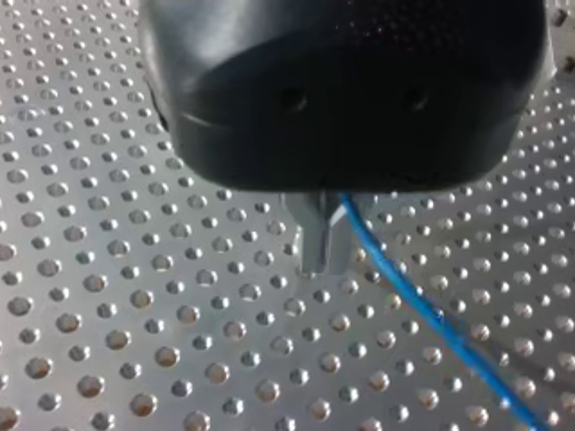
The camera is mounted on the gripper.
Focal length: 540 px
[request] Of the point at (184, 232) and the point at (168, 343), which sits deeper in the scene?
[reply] The more distant is the point at (184, 232).
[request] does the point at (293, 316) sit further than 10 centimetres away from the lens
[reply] Yes.
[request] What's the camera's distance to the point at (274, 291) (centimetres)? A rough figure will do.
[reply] Looks like 23 centimetres.
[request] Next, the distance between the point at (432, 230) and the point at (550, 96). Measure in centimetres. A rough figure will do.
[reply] I get 18 centimetres.
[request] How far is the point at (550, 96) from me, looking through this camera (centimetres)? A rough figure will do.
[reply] Maybe 39 centimetres.
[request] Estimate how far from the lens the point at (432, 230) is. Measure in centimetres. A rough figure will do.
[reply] It's roughly 28 centimetres from the lens.
